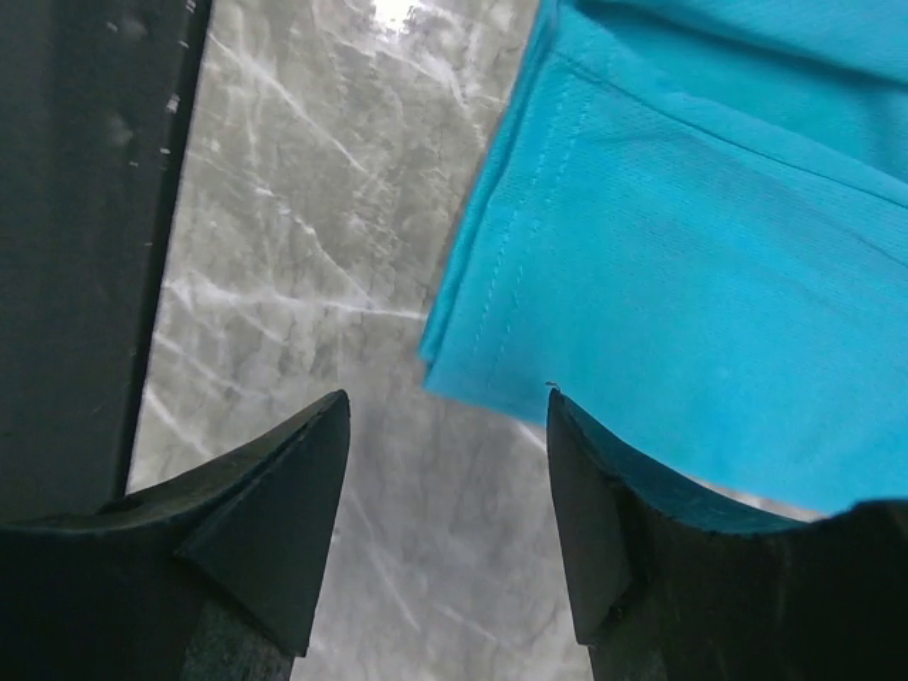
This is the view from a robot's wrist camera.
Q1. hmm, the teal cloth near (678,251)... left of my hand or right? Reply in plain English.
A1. To line up with the teal cloth near (678,251), the gripper must shift right.

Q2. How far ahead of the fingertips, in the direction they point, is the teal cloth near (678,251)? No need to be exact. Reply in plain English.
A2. Moving straight along its axis, the tool tip reaches the level of the teal cloth near (678,251) after 37 millimeters.

